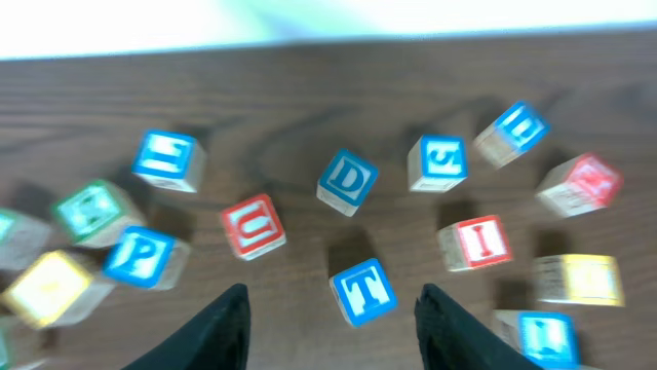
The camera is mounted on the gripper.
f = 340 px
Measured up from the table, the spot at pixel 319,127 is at 0 millimetres.
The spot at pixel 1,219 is 27 millimetres above the table.
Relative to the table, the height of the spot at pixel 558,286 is 19 millimetres.
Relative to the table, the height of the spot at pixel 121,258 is 28 millimetres.
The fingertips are 127 millimetres off the table.
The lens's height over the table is 227 millimetres.
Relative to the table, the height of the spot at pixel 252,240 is 27 millimetres.
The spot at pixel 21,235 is 17 millimetres above the table.
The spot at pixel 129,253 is 28 millimetres above the table.
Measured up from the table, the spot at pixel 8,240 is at 24 millimetres.
